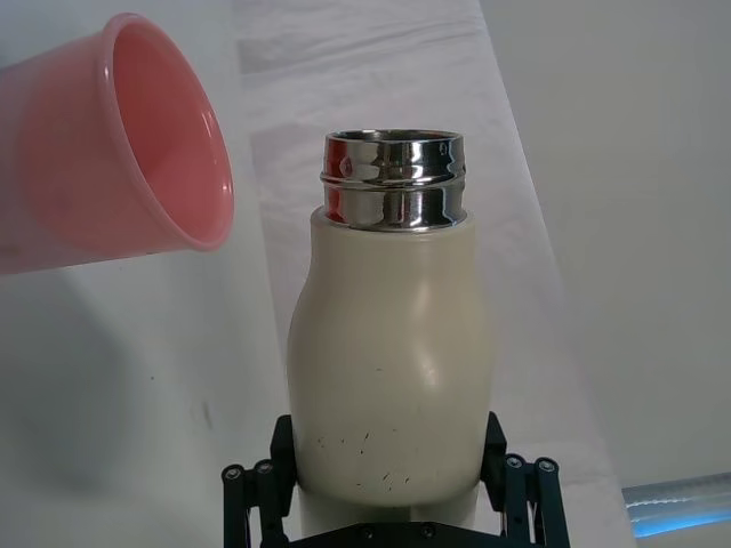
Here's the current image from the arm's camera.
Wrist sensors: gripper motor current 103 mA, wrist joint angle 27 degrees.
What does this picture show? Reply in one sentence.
A black gripper is around a cream bottle with an open metal neck, with a pink cup-like container nearby over a pale surface.
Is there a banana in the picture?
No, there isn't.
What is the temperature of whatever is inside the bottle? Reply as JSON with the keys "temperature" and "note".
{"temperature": null, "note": "The temperature can't be told from a photo."}
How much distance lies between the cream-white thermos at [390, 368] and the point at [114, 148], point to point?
8.7cm
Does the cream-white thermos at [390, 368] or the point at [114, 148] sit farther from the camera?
The cream-white thermos
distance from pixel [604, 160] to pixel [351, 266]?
75.7cm
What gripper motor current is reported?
The gripper motor current is 103 mA.
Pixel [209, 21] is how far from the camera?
45.3cm
